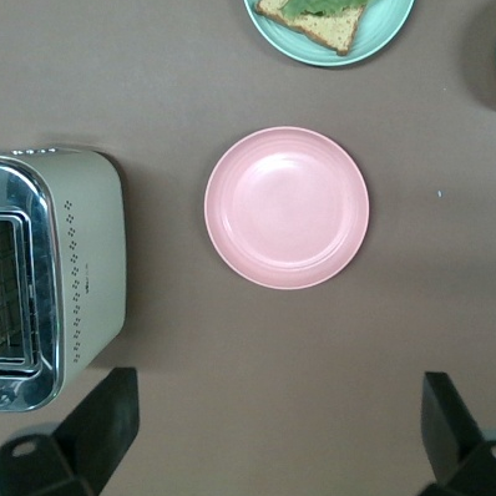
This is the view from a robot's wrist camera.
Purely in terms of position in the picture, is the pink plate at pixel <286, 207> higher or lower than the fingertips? Higher.
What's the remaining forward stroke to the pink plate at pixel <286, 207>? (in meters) About 0.443 meters.
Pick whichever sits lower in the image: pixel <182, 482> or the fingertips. Pixel <182, 482>.
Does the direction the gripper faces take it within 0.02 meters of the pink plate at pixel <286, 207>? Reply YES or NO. NO.
